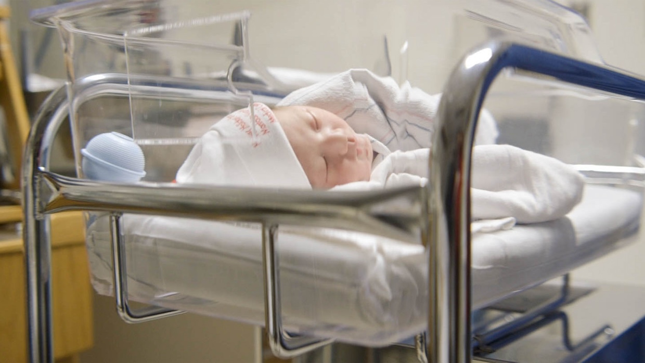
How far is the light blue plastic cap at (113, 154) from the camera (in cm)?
59.5
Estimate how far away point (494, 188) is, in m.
0.63
